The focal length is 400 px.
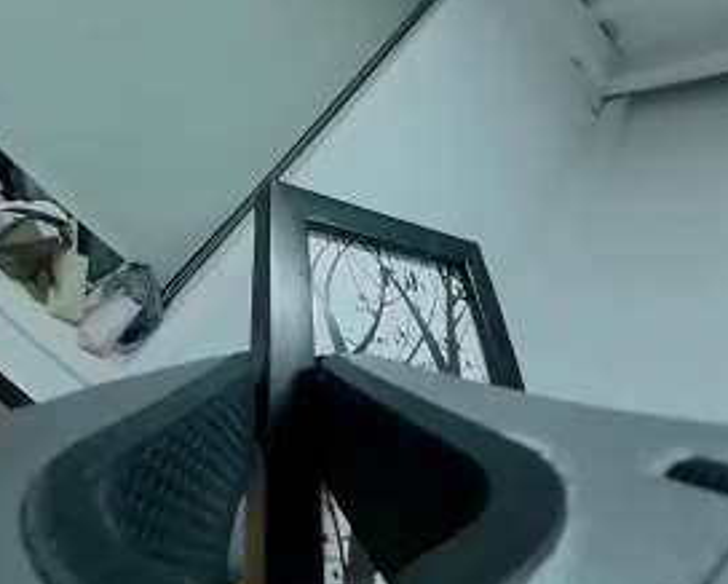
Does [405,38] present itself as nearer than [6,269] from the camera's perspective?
No

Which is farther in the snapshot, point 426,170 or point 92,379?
point 426,170

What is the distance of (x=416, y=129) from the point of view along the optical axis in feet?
4.806

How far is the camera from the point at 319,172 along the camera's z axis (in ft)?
4.401

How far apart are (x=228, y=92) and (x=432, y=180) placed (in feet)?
2.851

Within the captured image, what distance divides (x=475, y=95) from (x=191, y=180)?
1215mm

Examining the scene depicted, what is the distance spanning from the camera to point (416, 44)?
54.57 inches

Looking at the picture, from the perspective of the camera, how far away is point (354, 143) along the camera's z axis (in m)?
1.371

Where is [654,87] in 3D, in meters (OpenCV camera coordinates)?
(1.472, -0.871, 1.656)

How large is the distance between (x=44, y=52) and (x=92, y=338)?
1.063m

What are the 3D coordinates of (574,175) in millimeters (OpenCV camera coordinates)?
(1040, -508, 1871)

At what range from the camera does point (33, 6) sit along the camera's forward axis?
2.962ft

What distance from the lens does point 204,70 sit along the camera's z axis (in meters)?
1.272

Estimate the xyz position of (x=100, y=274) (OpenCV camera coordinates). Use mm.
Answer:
(-1000, -15, 1369)

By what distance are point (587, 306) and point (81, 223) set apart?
76.46 inches

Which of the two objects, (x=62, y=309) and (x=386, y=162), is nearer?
(x=62, y=309)

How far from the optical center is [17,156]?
106.9 cm

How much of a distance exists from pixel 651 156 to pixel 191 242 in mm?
2001

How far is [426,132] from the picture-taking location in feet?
4.876

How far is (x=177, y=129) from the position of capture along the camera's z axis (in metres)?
1.300

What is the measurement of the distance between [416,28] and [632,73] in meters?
1.136
